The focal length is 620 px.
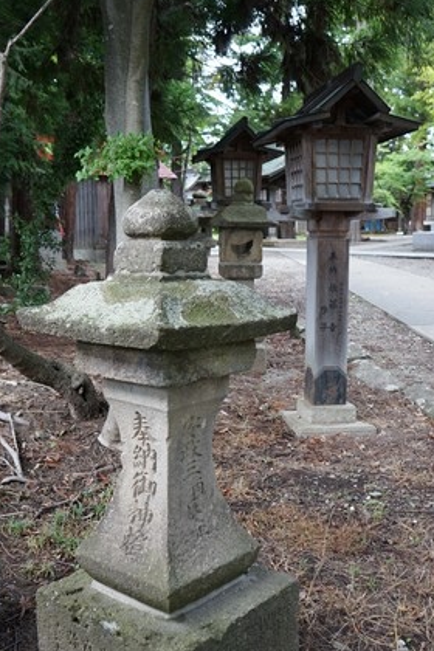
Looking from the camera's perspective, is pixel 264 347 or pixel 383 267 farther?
pixel 383 267

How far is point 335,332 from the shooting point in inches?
196

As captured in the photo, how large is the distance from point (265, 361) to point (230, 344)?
461 cm

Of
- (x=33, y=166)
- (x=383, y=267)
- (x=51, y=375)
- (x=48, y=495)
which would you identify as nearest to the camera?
(x=48, y=495)

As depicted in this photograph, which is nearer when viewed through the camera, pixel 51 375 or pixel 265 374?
pixel 51 375

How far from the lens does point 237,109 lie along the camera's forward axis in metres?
19.2

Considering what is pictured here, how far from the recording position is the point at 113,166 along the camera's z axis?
522 centimetres

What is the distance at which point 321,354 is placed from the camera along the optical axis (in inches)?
196

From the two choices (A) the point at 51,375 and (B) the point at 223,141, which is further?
(B) the point at 223,141

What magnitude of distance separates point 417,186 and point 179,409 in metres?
32.1

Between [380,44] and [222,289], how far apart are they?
650cm

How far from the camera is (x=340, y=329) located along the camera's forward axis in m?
4.99

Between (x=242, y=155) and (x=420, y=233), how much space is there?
617 inches

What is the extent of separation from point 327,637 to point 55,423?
255cm

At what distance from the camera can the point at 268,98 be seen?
54.3 ft

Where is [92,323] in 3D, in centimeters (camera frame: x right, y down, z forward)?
(-39, -1, 191)

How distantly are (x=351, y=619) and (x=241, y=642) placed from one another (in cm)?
68

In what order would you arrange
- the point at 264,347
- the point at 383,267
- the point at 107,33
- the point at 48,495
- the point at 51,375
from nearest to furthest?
the point at 48,495 → the point at 51,375 → the point at 107,33 → the point at 264,347 → the point at 383,267

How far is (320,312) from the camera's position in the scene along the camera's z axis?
496 cm

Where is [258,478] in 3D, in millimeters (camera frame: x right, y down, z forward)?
(252, 939, 3872)

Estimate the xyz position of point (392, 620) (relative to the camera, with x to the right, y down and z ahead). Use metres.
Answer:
(0.70, 1.18, 2.54)

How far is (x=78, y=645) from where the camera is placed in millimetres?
2118

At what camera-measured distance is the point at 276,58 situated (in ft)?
29.8
